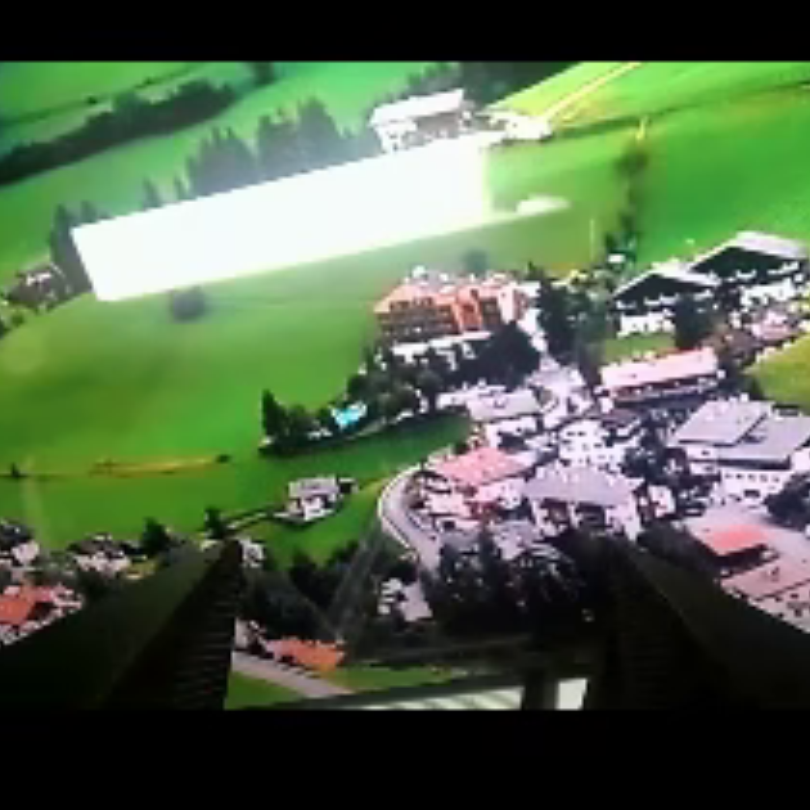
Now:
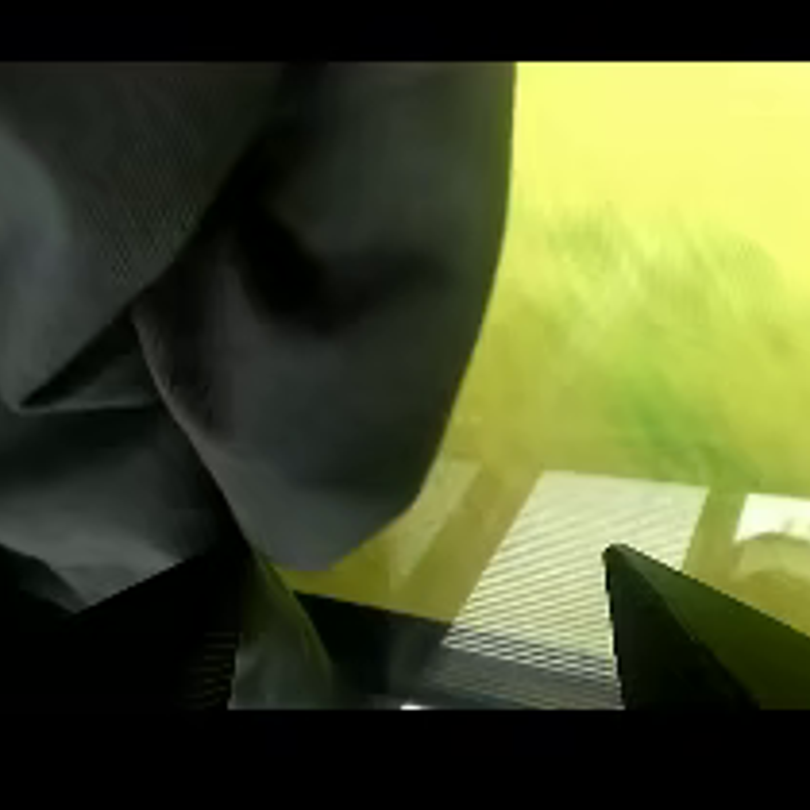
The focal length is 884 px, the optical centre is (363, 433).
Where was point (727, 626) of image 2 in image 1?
on the gripper
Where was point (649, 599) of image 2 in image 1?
on the gripper
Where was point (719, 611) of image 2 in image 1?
on the gripper
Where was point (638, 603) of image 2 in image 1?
on the gripper
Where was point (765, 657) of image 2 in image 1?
on the gripper
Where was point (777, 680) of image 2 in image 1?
on the gripper
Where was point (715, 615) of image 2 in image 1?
on the gripper
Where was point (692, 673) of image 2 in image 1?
on the gripper
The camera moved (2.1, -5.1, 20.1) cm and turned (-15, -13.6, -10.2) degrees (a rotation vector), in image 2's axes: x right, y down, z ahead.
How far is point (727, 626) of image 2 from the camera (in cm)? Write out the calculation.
Same point in image 1: it moves with the camera, so can't triangulate
Depth by eye ~ 12.6 cm
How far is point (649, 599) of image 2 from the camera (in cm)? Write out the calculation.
Same point in image 1: it moves with the camera, so can't triangulate
Depth by eye ~ 14.5 cm
